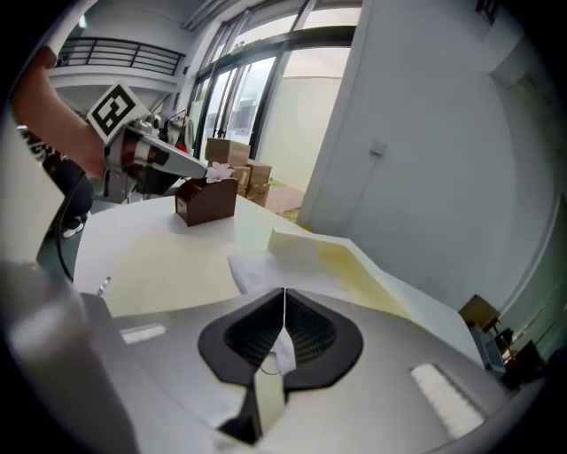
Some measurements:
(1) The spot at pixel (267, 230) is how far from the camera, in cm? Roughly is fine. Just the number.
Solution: 41
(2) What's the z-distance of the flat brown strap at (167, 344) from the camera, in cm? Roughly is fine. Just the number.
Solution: not visible
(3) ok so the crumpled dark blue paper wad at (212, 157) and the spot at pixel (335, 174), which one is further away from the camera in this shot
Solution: no crumpled dark blue paper wad in this image
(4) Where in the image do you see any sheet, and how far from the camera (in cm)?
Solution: (267, 270), 25 cm
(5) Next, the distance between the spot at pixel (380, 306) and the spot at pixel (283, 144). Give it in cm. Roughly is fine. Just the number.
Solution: 155
